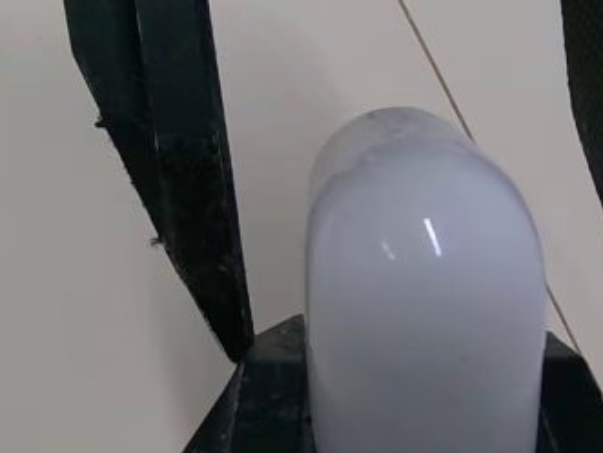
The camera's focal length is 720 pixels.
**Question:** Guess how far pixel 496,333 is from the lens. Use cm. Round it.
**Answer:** 6 cm

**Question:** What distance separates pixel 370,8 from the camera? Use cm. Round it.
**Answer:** 38 cm

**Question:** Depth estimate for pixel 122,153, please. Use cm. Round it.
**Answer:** 8 cm

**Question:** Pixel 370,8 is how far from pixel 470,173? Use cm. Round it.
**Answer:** 34 cm

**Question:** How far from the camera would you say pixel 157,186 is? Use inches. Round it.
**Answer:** 3 in

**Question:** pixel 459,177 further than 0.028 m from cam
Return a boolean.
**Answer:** true

